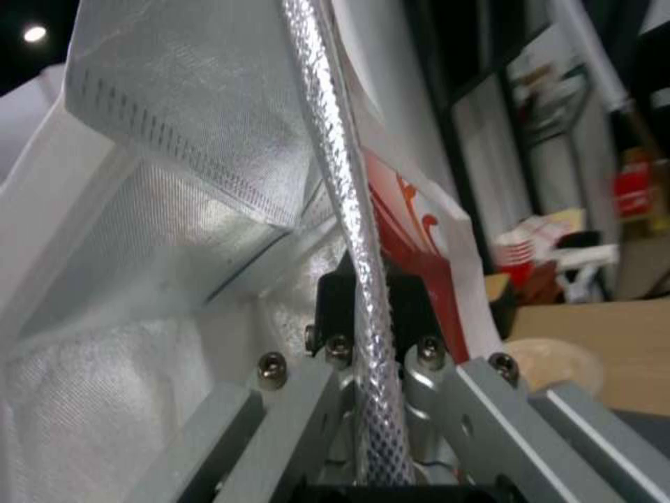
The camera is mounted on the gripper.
Question: distance from camera to the point at (569, 74)?
Answer: around 173.0 cm

Question: Given the point at (553, 105) and the point at (400, 28), return the one farther from the camera.
Answer: the point at (553, 105)

Question: How far from the camera would you say the point at (410, 75) is?
Answer: around 88.0 cm

Question: Compared with the point at (567, 125), is the point at (564, 352) farther from the camera?
Answer: nope

Question: The point at (501, 234) closer than 200 cm to the lens?
Answer: yep

Question: I need the actual distance from the point at (569, 74) to the point at (567, 125), not the on-screen one.
Answer: around 34.5 cm

